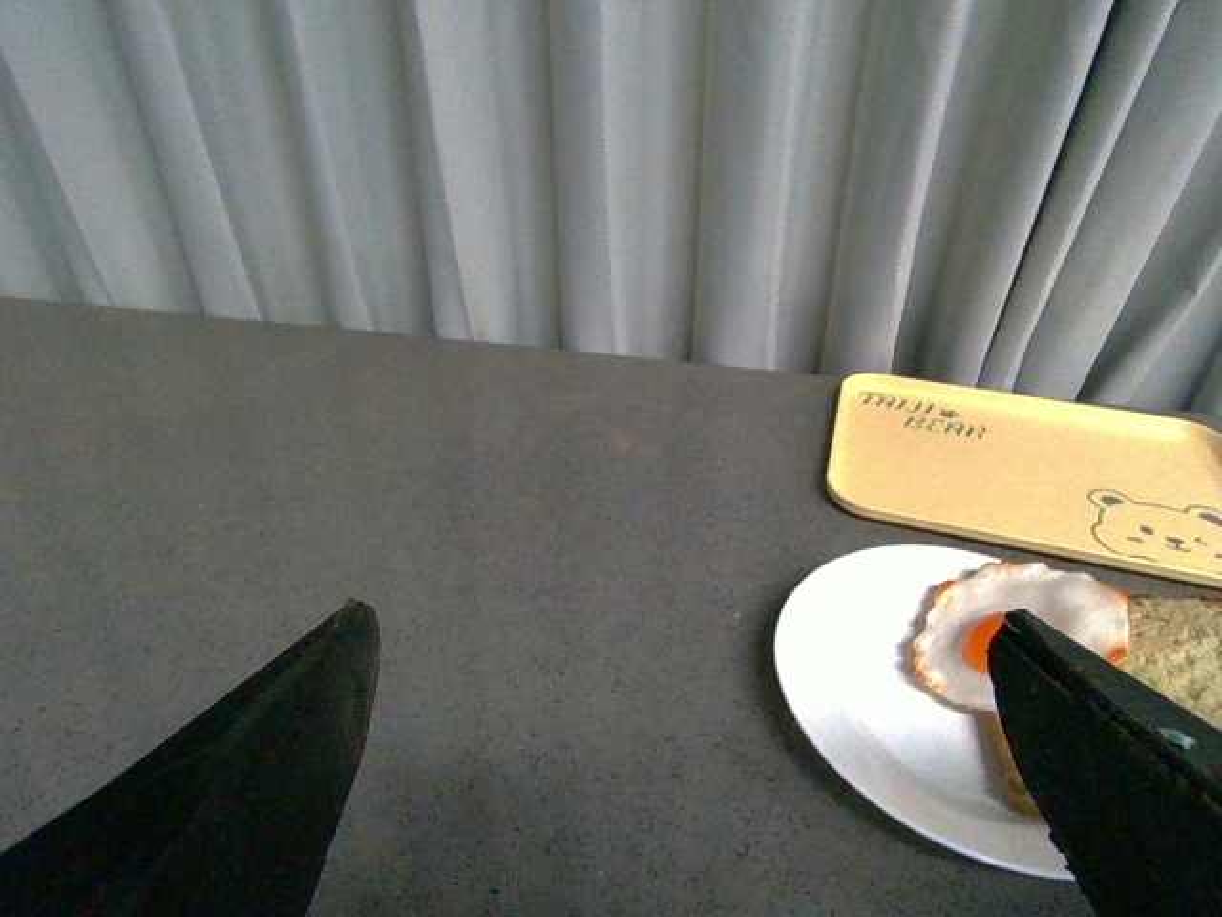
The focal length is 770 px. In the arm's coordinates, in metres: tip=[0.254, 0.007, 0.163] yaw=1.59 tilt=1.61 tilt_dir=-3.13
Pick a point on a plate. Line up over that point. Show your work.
Plate: at (860, 669)
Where the gripper would land: below the picture
Offset right in the picture ~ 0.132 m
Offset up in the picture ~ 0.228 m
Picture right, in the arm's axes = (cos(yaw), sin(yaw)) = (cos(1.59), sin(1.59)) = (-0.019, 1.000)
Picture up, in the arm's axes = (-sin(yaw), cos(yaw)) = (-1.000, -0.019)
Move = offset right * picture right + offset up * picture up = 0.132 * (-0.019, 1.000) + 0.228 * (-1.000, -0.019) = (-0.231, 0.128) m
Goal = tip + move = (0.254, 0.007) + (-0.231, 0.128) = (0.023, 0.135) m
Length of the move = sqrt((-0.231)**2 + 0.128**2) = 0.264 m
Already lined up (within 0.02 m)? 0.264 >= 0.02, so no
